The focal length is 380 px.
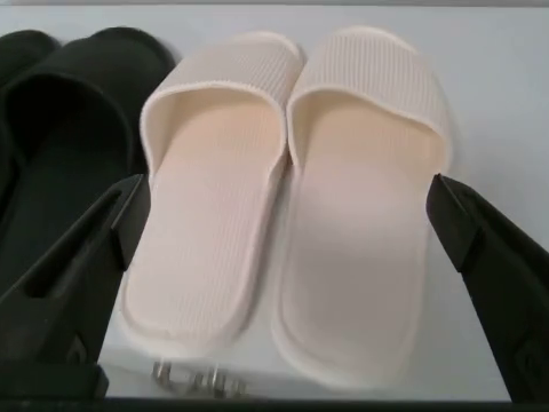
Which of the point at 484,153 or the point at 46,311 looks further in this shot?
the point at 484,153

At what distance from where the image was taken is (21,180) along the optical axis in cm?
27.2

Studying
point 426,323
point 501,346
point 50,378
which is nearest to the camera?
point 50,378

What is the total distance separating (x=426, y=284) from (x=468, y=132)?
0.140 meters

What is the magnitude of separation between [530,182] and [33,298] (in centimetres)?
31.2

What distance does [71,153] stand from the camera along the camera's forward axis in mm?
278

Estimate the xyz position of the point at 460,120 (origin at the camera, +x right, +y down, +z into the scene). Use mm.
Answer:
(152, -70, 307)

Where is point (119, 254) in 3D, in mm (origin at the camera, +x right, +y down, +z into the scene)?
(-41, 13, 97)

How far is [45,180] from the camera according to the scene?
26.9 centimetres

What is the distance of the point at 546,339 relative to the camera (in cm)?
7.4

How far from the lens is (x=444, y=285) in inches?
9.19

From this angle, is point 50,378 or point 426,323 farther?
point 426,323

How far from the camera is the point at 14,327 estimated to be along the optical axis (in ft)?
0.214

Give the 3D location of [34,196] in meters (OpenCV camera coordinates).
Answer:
(-0.173, -0.007, 0.264)

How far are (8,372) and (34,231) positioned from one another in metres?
0.230

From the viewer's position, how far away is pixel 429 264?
239 mm

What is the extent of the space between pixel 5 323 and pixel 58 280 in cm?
1.5

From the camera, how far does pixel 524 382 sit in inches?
3.13

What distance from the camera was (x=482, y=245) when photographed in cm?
9.6

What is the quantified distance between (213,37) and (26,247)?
0.846 ft

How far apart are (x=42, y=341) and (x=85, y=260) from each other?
0.072ft

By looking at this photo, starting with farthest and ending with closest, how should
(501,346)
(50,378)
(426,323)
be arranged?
(426,323) > (501,346) > (50,378)
